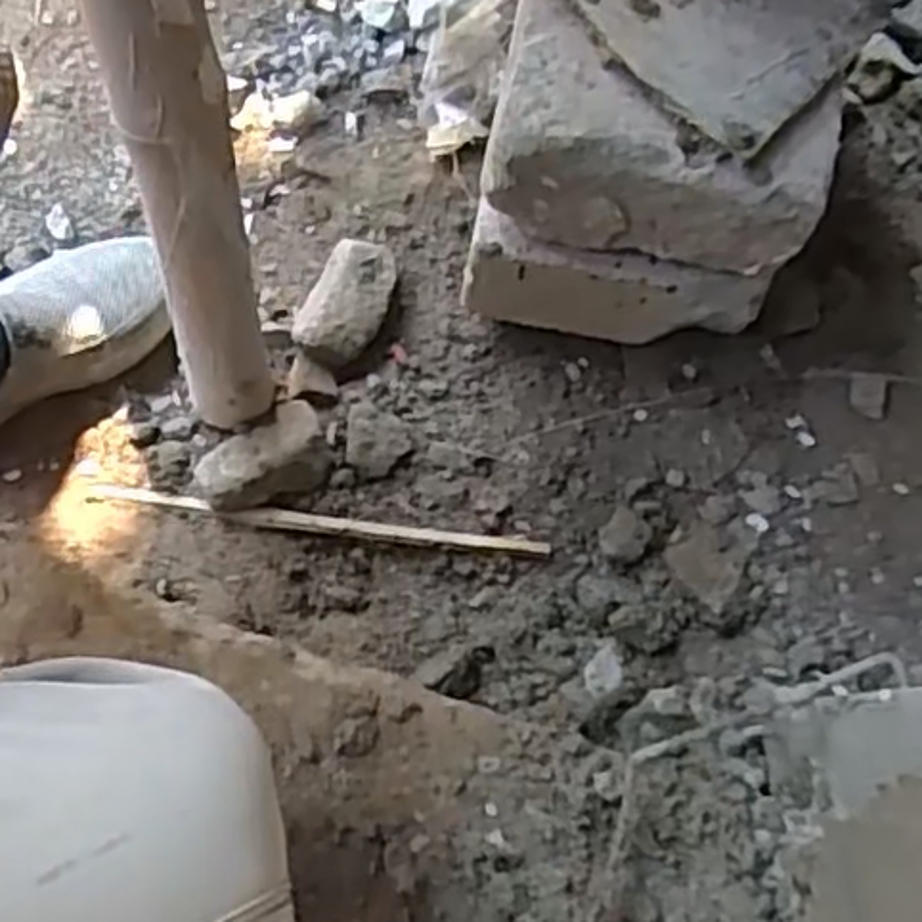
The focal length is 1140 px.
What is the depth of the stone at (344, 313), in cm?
87.2
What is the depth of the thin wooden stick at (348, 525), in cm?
81.6
